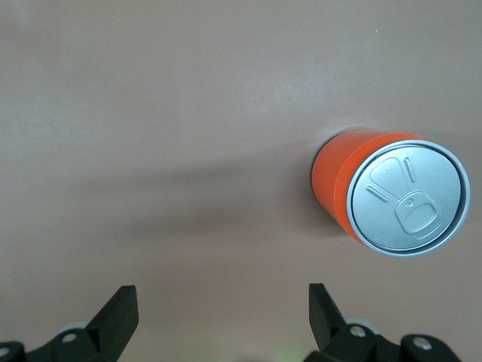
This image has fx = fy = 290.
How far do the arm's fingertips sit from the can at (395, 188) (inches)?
Around 12.5 in, I'd say.
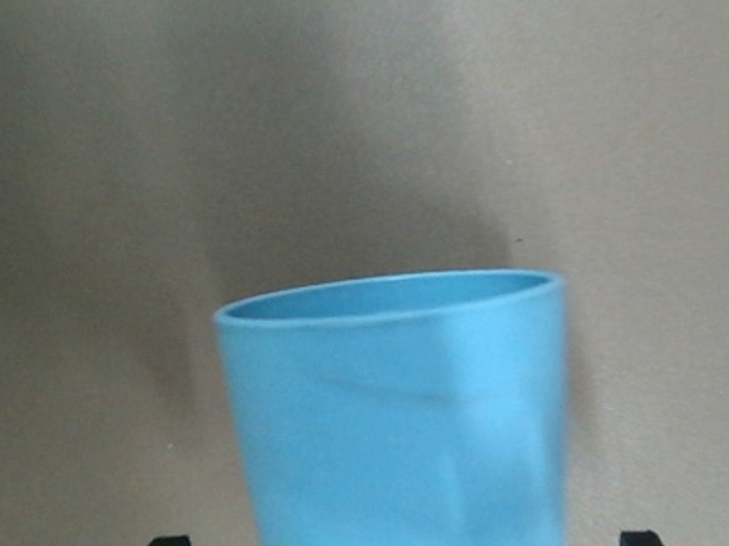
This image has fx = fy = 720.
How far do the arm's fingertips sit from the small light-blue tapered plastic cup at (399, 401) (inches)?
Around 1.4 in, I'd say.
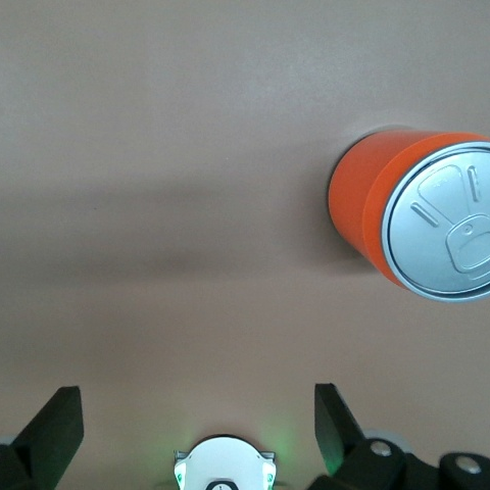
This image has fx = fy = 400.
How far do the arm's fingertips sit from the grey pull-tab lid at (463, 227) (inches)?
Around 13.6 in, I'd say.
